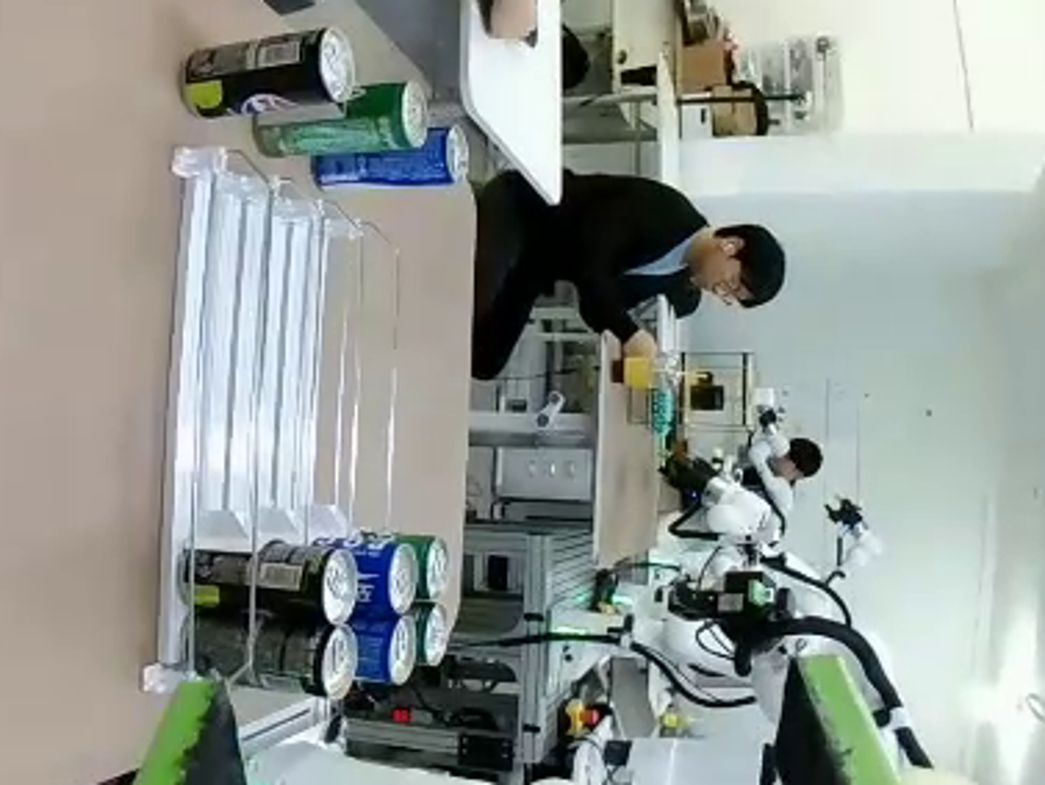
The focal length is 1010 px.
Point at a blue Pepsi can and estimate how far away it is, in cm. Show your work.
Pixel: (386, 570)
Edges: (367, 535), (375, 618)
Size in the image = √((375 - 367)² + (618 - 535)²) = 83 px
Actual size ≈ 6.1 cm
Depth = focal length × actual size / size in the image = 1010 × 6.1 / 83 = 74.2 cm
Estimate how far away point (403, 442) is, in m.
1.077
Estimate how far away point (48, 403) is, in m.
0.558
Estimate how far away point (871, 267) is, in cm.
479.0
